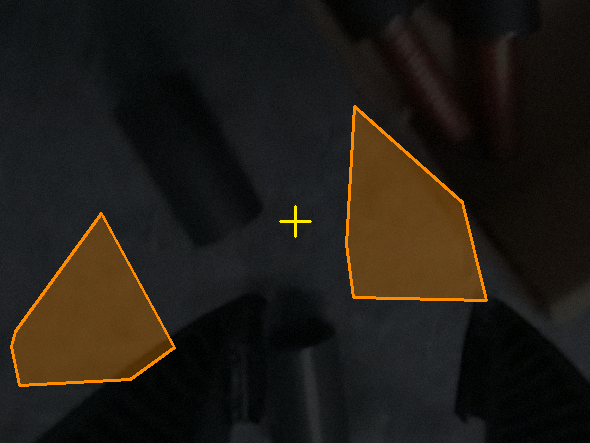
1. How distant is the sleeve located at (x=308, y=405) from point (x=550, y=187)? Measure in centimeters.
7.1 cm
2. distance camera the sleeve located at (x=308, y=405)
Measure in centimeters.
17.7 cm
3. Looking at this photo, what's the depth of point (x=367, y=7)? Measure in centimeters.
15.1 cm
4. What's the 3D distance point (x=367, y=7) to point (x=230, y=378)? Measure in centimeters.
7.8 cm
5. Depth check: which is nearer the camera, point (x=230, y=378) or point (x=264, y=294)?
Point (x=230, y=378)
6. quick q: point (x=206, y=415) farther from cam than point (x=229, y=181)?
No
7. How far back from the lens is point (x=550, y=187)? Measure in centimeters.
16.8 cm
